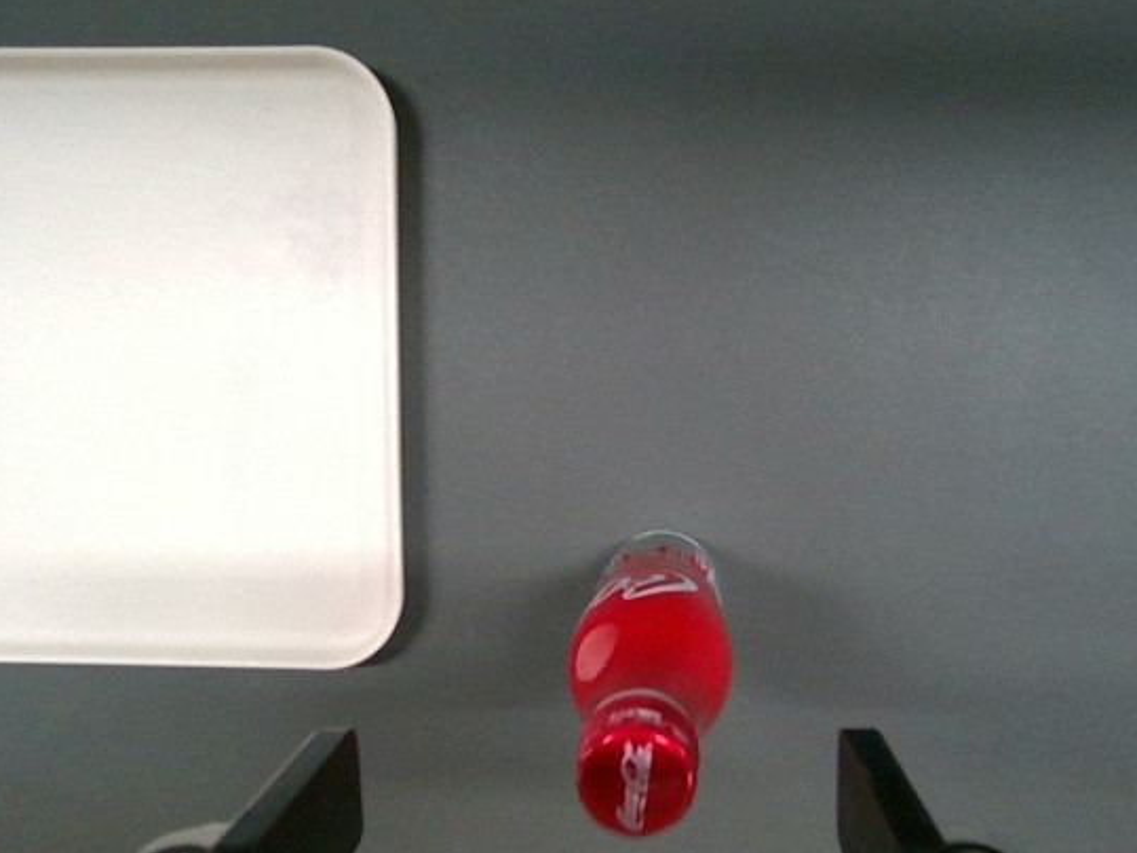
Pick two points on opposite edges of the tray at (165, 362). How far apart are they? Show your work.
Actual size: about 27.2 cm
Edge pixels: (179, 49), (179, 666)
Size in pixels = 666 - 49 = 617 px
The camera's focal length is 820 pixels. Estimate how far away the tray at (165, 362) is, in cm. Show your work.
Distance = focal length * actual size / size in pixels = 820 * 27.2 / 617 = 36.1 cm
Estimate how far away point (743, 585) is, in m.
0.360
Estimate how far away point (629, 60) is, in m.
0.343
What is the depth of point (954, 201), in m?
0.344
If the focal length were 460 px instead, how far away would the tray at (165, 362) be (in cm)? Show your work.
Distance = focal length * actual size / size in pixels = 460 * 27.2 / 617 = 20.3 cm
